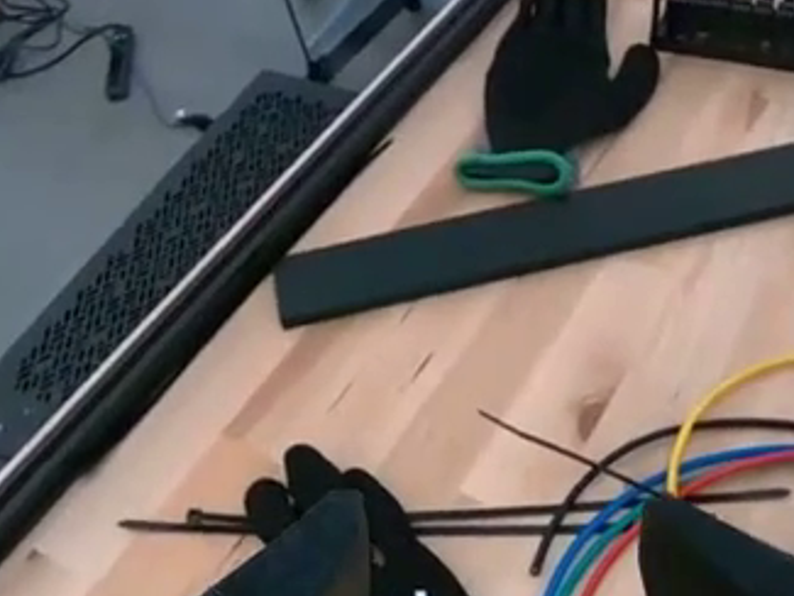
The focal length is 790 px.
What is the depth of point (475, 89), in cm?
56.6
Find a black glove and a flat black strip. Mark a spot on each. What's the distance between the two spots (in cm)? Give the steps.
Black glove: pixel (565, 76), depth: about 54.1 cm
Flat black strip: pixel (607, 211), depth: about 48.6 cm
Gap in the image plane: about 10.7 cm
Depth gap = 54.1 - 48.6 = 5.5 cm
Distance = sqrt(gap in the image plane^2 + depth gap^2) = sqrt(10.7^2 + 5.5^2) = 12.0 cm
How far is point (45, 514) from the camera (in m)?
0.42
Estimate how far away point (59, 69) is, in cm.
214.4
